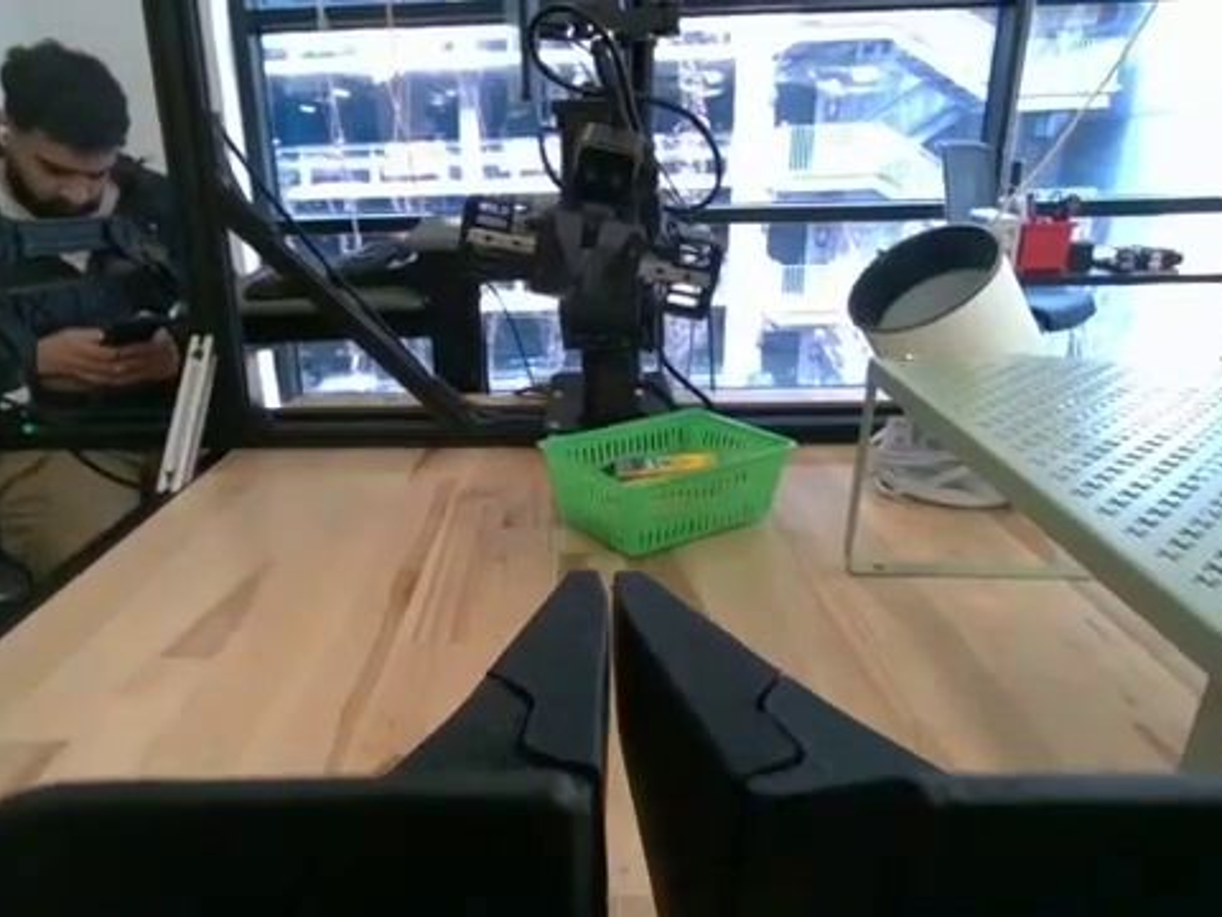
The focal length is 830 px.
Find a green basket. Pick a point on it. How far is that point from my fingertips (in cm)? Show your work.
Where the fingertips would meet: pixel (622, 599), depth ≈ 10.9 cm
Green basket: pixel (642, 518), depth ≈ 53.4 cm
Forward = object depth − fingertip depth = 53.4 − 10.9 = 42.5 cm
Right of the fingertips ≈ 5.5 cm
Down from the fingertips ≈ 2.0 cm
Distance = √(forward² + right² + down²) = √(42.5² + 5.5² + 2.0²) = 42.9 cm
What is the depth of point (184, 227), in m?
0.720
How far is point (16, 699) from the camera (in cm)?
41.4
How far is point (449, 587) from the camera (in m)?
0.518
